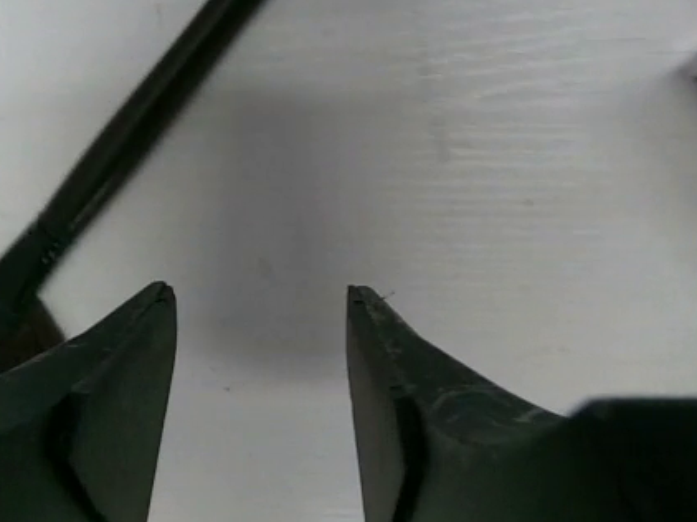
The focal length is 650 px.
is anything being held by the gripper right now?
no, nothing
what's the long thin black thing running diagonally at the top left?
a black rod or cable
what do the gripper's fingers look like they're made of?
dark plastic, by the look of it
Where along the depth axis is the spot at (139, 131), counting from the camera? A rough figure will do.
173 mm
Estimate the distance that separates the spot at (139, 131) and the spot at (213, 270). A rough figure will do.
50 mm
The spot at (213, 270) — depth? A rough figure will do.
201 mm
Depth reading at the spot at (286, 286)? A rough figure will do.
204 mm
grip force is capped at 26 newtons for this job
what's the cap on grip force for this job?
26 newtons
